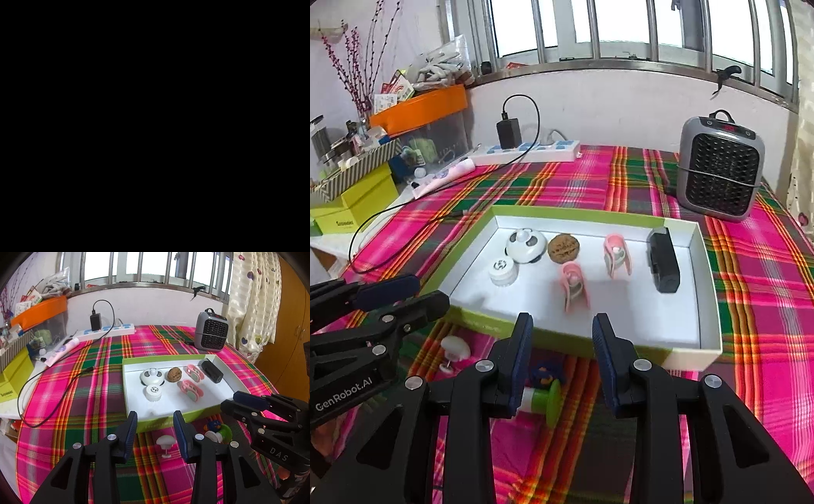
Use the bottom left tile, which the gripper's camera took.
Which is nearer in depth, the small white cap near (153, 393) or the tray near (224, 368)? The small white cap.
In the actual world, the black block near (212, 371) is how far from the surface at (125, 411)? 20.4 cm.
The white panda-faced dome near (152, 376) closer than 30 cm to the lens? Yes.
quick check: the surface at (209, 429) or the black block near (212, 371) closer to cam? The surface at (209, 429).
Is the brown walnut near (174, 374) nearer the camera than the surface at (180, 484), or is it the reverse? The surface at (180, 484).
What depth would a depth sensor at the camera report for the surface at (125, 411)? 18.9 cm.
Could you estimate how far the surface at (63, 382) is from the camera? 22.0 cm.
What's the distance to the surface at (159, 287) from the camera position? 44.7 cm.
